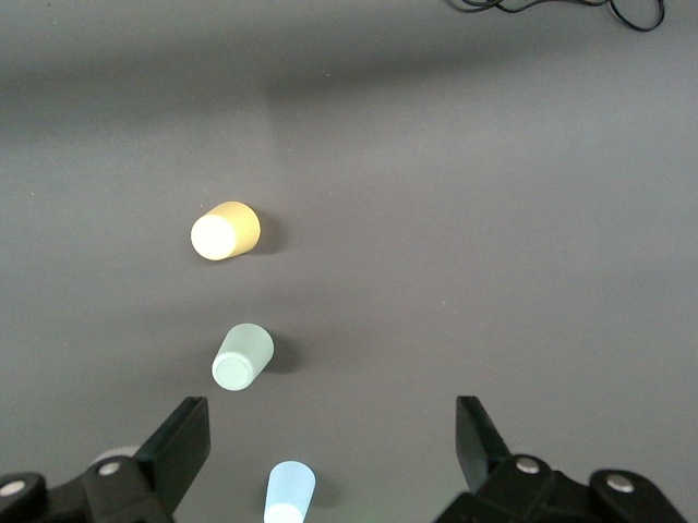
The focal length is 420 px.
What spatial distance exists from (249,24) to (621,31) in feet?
1.573

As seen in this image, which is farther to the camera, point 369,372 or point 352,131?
point 369,372

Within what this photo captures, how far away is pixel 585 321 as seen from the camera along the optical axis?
62.5 cm

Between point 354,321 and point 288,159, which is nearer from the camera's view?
point 288,159

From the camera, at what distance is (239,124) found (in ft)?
1.866

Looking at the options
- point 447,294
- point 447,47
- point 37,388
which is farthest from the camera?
point 37,388

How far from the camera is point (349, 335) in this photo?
63.4 cm

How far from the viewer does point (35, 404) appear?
2.181 feet

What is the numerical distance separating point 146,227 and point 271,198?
0.607 feet

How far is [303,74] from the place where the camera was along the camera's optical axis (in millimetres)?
554

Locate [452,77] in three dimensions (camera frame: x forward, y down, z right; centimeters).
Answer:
(55.3, -24.4, 13.2)

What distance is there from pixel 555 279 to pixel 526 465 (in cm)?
56.8

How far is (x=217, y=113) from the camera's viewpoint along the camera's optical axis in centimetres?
56.6

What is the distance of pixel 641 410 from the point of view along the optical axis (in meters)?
0.657

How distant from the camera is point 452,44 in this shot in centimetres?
54.4

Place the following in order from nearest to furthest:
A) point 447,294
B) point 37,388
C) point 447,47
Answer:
point 447,47 < point 447,294 < point 37,388

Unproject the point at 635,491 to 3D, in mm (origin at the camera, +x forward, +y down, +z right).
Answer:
(92, 50, 62)

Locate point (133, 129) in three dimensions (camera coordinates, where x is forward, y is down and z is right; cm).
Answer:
(57.1, -18.3, -29.8)

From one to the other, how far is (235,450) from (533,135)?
656mm

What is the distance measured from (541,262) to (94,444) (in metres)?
0.757

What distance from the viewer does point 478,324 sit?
62.8cm

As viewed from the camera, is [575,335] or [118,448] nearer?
[575,335]

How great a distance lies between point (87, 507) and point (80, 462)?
759 mm
